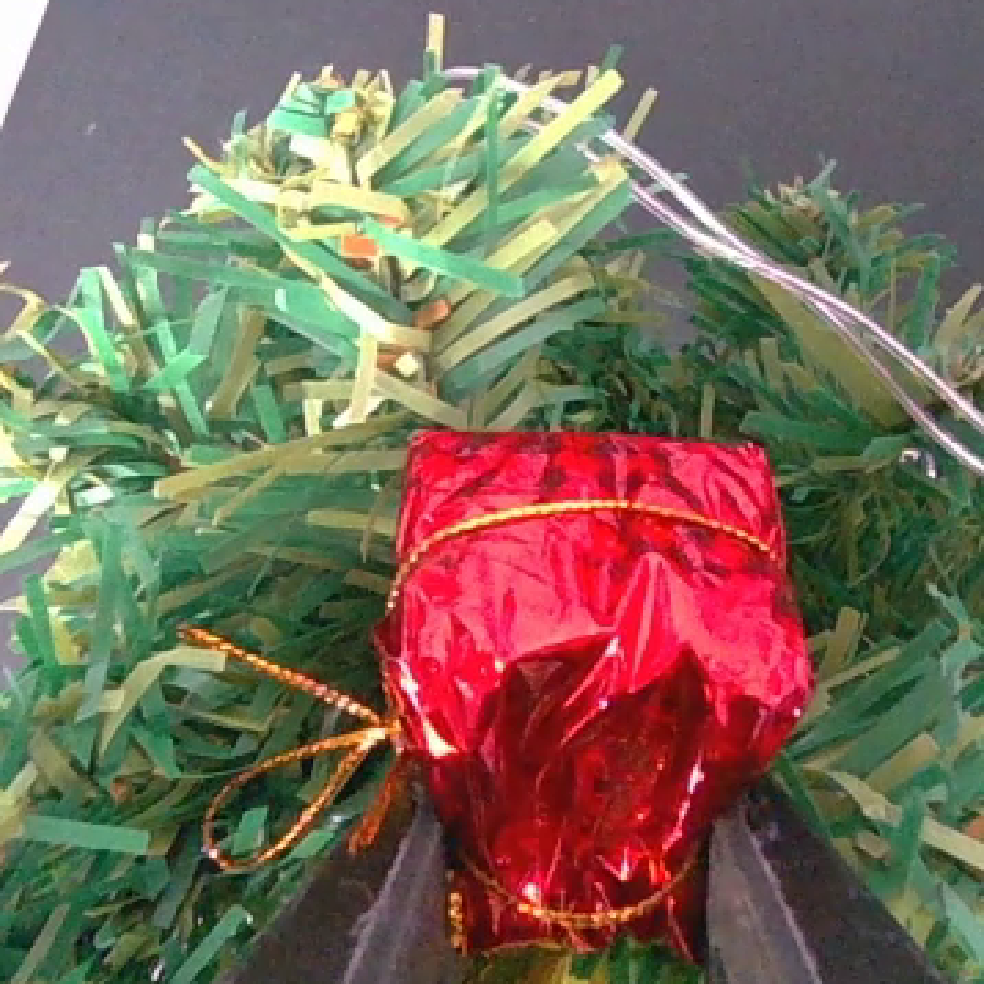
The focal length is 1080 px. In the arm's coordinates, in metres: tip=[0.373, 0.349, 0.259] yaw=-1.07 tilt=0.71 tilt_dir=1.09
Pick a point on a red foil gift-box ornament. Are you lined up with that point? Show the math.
Red foil gift-box ornament: at (589, 669)
Going straight down, the gripper lands at: (580, 820)
Error right in the picture ≈ 0.008 m
Error up in the picture ≈ 0.015 m
Picture right, in the arm's axes = (cos(yaw), sin(yaw)) = (cos(-1.07), sin(-1.07)) = (0.480, -0.877)
Picture up, in the arm's axes = (-sin(yaw), cos(yaw)) = (0.877, 0.480)
Move = error right * picture right + error up * picture up = 0.008 * (0.480, -0.877) + 0.015 * (0.877, 0.480) = (0.017, 0.000) m
Goal = tip + move = (0.373, 0.349) + (0.017, 0.000) = (0.390, 0.349) m
Distance to move = sqrt(0.017^2 + 0.000^2) = 0.017 m
Lined up (within 0.02 m)? 0.017 < 0.02, so yes
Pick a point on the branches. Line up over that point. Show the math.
Branches: at (232, 608)
Going straight down, the gripper lands at: (580, 820)
Error right in the picture ≈ -0.039 m
Error up in the picture ≈ 0.018 m
Picture right, in the arm's axes = (cos(yaw), sin(yaw)) = (cos(-1.07), sin(-1.07)) = (0.480, -0.877)
Picture up, in the arm's axes = (-sin(yaw), cos(yaw)) = (0.877, 0.480)
Move = error right * picture right + error up * picture up = -0.039 * (0.480, -0.877) + 0.018 * (0.877, 0.480) = (-0.003, 0.043) m
Goal = tip + move = (0.373, 0.349) + (-0.003, 0.043) = (0.370, 0.392) m
Distance to move = sqrt((-0.003)^2 + 0.043^2) = 0.043 m
Lined up before moving (within 0.02 m)? 0.043 >= 0.02, so no
